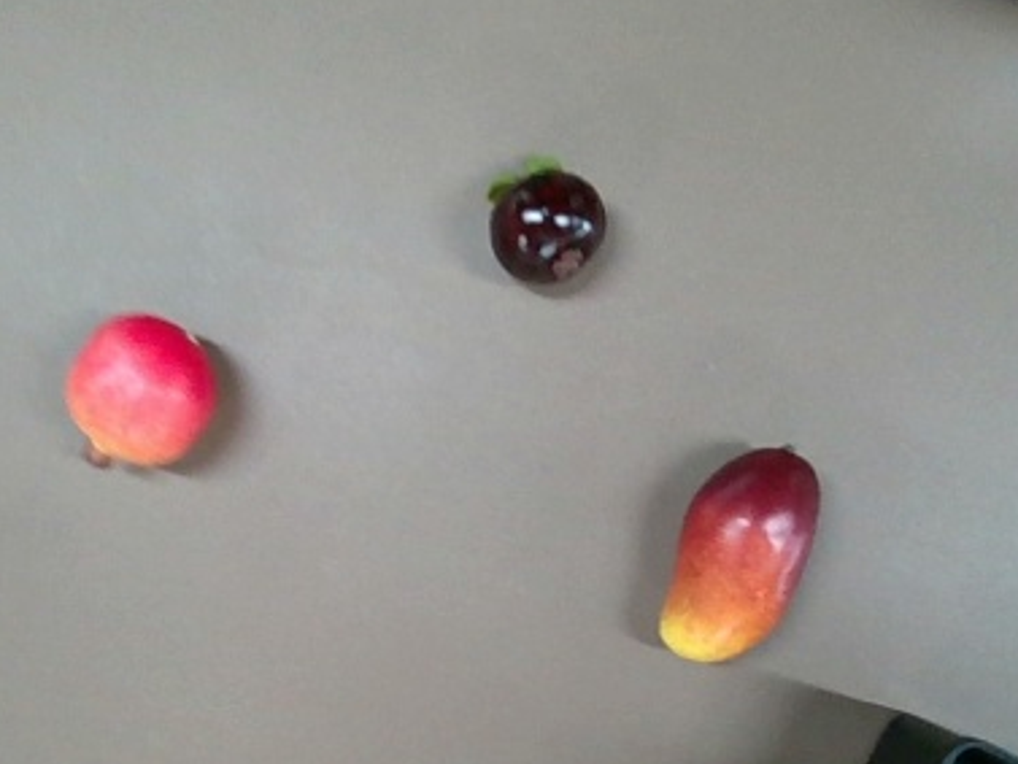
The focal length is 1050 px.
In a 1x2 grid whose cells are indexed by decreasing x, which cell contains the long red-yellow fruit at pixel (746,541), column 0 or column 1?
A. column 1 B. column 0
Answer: B. column 0
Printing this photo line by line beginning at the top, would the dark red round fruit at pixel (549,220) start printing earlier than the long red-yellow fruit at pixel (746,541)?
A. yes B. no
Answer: A. yes
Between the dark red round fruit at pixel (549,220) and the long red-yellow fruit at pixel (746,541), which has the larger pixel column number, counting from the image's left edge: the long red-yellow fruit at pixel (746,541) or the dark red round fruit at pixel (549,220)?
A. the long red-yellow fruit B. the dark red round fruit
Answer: A. the long red-yellow fruit
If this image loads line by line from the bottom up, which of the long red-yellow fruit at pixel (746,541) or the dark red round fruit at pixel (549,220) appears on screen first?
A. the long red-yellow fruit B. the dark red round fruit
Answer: A. the long red-yellow fruit
